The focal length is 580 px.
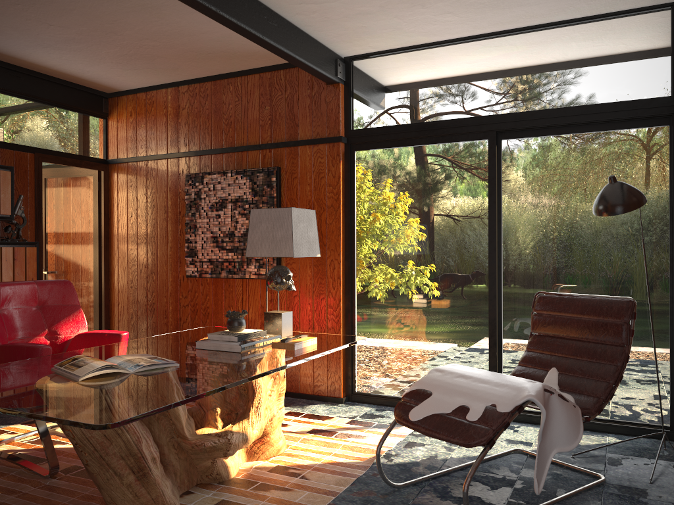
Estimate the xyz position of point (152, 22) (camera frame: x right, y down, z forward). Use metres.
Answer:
(-1.17, -1.46, 3.70)

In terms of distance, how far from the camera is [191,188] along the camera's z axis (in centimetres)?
484

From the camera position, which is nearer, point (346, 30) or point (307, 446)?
point (307, 446)

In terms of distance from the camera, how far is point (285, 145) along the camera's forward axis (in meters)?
4.50

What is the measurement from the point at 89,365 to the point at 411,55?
3014mm

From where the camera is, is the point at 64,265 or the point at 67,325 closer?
the point at 67,325

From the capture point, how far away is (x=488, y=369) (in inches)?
154

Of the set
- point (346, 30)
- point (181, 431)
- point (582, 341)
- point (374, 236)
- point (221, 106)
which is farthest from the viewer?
point (221, 106)

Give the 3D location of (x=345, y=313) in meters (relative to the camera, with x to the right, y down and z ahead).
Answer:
(0.07, 0.46, 4.36)

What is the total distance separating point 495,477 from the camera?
2.90 metres

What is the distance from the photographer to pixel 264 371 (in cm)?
237

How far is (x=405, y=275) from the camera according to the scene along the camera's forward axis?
4.18m

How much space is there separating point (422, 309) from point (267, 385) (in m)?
1.42

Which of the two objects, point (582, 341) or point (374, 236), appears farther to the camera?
point (374, 236)

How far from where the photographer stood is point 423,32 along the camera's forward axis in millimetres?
3881

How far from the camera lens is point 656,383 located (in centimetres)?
352

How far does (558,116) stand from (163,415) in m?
2.91

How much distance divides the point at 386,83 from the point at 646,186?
186 cm

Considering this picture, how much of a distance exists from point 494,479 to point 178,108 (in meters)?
3.81

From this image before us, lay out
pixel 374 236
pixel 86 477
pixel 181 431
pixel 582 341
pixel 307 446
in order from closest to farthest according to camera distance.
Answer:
pixel 181 431, pixel 86 477, pixel 582 341, pixel 307 446, pixel 374 236

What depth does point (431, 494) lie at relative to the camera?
8.85ft

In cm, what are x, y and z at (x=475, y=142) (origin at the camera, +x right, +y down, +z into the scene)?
(94, -75, 395)

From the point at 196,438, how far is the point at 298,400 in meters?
1.83
